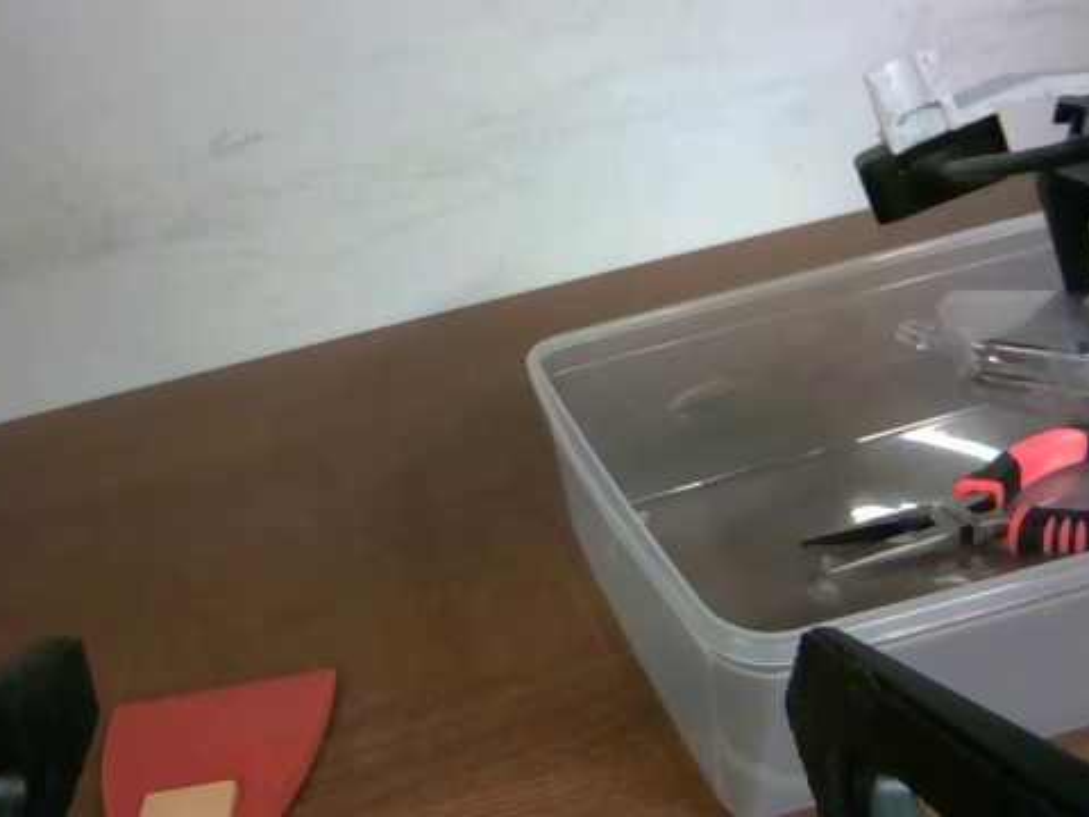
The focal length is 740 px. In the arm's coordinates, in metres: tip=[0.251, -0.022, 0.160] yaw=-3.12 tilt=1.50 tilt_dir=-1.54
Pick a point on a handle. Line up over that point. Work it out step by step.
Handle: pixel (1076, 443)
Spot straight below the gripper: below the picture
Gap right in the picture ~ 0.261 m
Gap up in the picture ~ 0.210 m
Picture right, in the arm's axes = (cos(yaw), sin(yaw)) = (cos(-3.12), sin(-3.12)) = (-1.000, -0.022)
Picture up, in the arm's axes = (-sin(yaw), cos(yaw)) = (0.022, -1.000)
Move = gap right * picture right + gap up * picture up = 0.261 * (-1.000, -0.022) + 0.210 * (0.022, -1.000) = (-0.256, -0.216) m
New position = tip + move = (0.251, -0.022) + (-0.256, -0.216) = (-0.005, -0.238) m
Length of the move = sqrt((-0.256)**2 + (-0.216)**2) = 0.335 m
Lined up before moving (within 0.02 m)? 0.335 >= 0.02, so no
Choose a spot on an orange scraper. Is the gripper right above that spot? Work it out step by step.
Orange scraper: pixel (241, 734)
Spot straight below the gripper: below the picture
Gap right in the picture ~ -0.112 m
Gap up in the picture ~ 0.120 m
Picture right, in the arm's axes = (cos(yaw), sin(yaw)) = (cos(-3.12), sin(-3.12)) = (-1.000, -0.022)
Picture up, in the arm's axes = (-sin(yaw), cos(yaw)) = (0.022, -1.000)
Move = gap right * picture right + gap up * picture up = -0.112 * (-1.000, -0.022) + 0.120 * (0.022, -1.000) = (0.115, -0.118) m
New position = tip + move = (0.251, -0.022) + (0.115, -0.118) = (0.366, -0.140) m
Length of the move = sqrt(0.115**2 + (-0.118)**2) = 0.165 m
Lined up (within 0.02 m)? 0.165 >= 0.02, so no
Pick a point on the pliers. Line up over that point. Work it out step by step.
Pliers: pixel (967, 520)
Spot straight below the gripper: below the picture
Gap right in the picture ~ 0.197 m
Gap up in the picture ~ 0.180 m
Picture right, in the arm's axes = (cos(yaw), sin(yaw)) = (cos(-3.12), sin(-3.12)) = (-1.000, -0.022)
Picture up, in the arm's axes = (-sin(yaw), cos(yaw)) = (0.022, -1.000)
Move = gap right * picture right + gap up * picture up = 0.197 * (-1.000, -0.022) + 0.180 * (0.022, -1.000) = (-0.193, -0.184) m
New position = tip + move = (0.251, -0.022) + (-0.193, -0.184) = (0.058, -0.206) m
Length of the move = sqrt((-0.193)**2 + (-0.184)**2) = 0.267 m
Lined up before moving (within 0.02 m)? 0.267 >= 0.02, so no
